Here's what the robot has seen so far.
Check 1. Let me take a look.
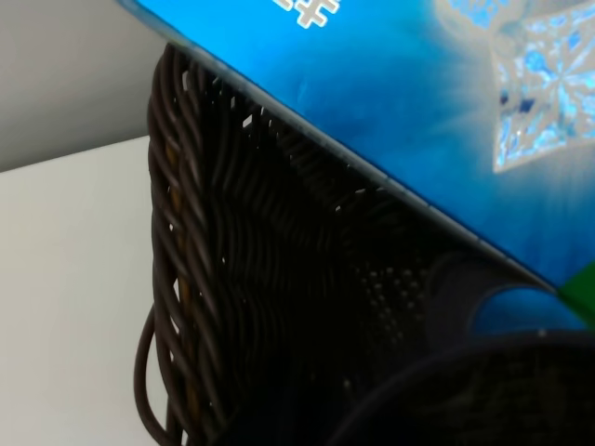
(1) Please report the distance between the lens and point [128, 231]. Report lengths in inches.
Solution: 9.5 in.
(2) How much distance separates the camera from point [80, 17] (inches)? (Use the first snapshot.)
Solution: 9.1 in.
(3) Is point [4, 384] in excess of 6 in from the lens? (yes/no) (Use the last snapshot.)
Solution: Yes.
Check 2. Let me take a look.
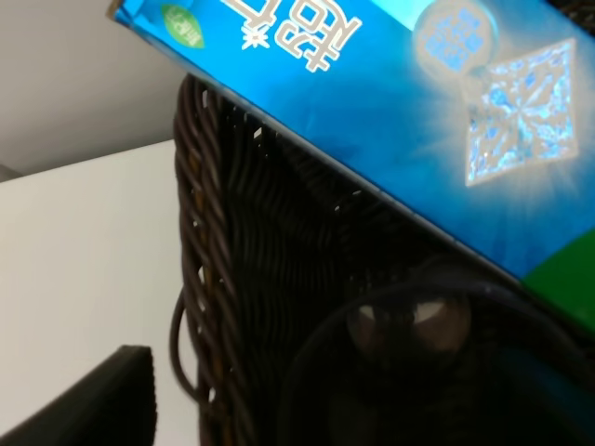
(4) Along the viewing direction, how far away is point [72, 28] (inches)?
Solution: 9.4 in.
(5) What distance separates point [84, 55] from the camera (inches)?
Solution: 9.9 in.
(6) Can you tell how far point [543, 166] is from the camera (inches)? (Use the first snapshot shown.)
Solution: 3.7 in.
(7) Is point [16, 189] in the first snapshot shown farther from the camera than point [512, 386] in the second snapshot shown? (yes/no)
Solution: Yes.
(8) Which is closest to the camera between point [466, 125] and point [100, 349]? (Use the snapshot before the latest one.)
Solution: Point [466, 125].
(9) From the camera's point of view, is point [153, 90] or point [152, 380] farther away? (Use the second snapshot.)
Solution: Point [153, 90].
